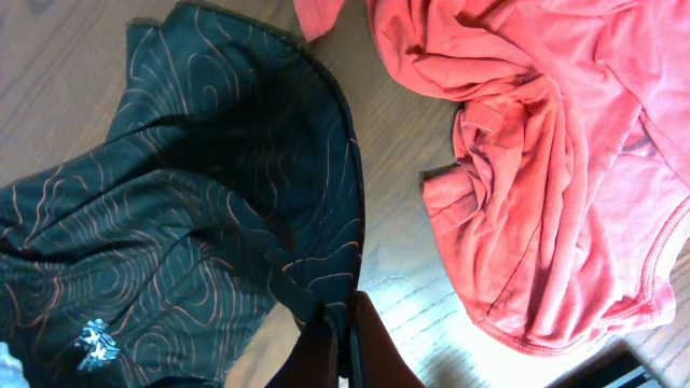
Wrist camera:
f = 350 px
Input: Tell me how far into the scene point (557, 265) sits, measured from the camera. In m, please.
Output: about 0.282 m
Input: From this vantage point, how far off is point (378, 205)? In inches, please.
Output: about 12.9 in
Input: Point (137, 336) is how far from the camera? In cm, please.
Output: about 37.3 cm
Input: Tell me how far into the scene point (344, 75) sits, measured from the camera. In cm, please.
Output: about 31.8 cm
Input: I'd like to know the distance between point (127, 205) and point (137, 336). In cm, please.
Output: about 14.8 cm
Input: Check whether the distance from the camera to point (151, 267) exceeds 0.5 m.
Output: nope
